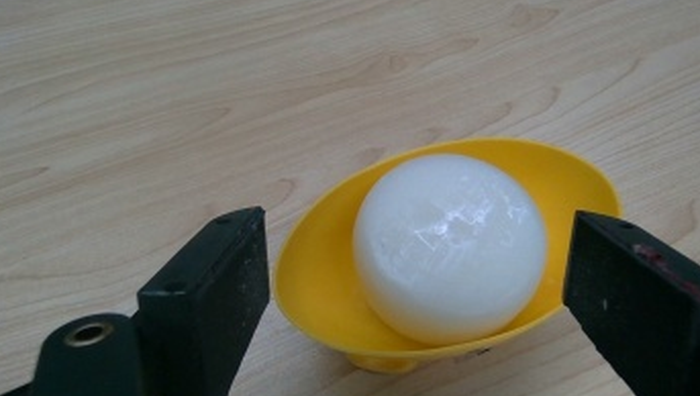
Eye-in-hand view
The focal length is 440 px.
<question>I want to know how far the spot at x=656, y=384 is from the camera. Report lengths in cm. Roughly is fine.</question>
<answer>7 cm</answer>
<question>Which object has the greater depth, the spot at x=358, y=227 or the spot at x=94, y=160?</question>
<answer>the spot at x=94, y=160</answer>
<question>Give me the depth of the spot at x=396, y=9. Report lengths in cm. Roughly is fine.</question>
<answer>31 cm</answer>
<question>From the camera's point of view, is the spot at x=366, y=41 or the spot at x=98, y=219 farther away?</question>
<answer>the spot at x=366, y=41</answer>
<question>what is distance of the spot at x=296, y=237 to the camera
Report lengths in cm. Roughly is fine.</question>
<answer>15 cm</answer>
